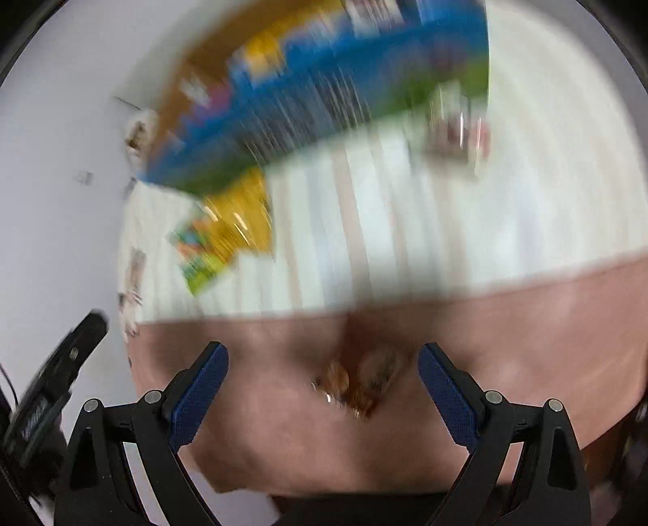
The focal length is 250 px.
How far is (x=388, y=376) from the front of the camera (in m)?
0.219

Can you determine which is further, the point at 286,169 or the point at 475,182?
the point at 286,169

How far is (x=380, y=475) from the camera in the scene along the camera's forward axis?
0.714ft

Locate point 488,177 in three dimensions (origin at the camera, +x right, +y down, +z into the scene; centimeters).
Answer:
(14.4, -8.5, 17.2)

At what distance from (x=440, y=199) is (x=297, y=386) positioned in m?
0.242

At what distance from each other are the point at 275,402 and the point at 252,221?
8.82 inches

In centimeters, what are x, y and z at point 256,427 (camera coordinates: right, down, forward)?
(-9.3, 21.2, 28.6)

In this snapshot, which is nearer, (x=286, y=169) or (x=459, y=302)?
(x=459, y=302)

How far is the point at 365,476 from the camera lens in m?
0.225

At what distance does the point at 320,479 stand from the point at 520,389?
0.881 ft

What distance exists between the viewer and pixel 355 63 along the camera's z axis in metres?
0.118

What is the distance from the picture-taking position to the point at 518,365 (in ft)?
0.537

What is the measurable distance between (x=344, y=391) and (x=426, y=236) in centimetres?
17.2

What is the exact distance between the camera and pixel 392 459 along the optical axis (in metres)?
0.213

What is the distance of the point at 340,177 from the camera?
24.3 cm

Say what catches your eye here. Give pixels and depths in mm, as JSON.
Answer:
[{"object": "box", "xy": [324, 101], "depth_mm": 164}, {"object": "small brown snack packet", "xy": [357, 384], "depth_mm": 231}]

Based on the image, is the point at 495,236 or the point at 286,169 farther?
the point at 286,169

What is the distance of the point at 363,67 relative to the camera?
0.122 metres
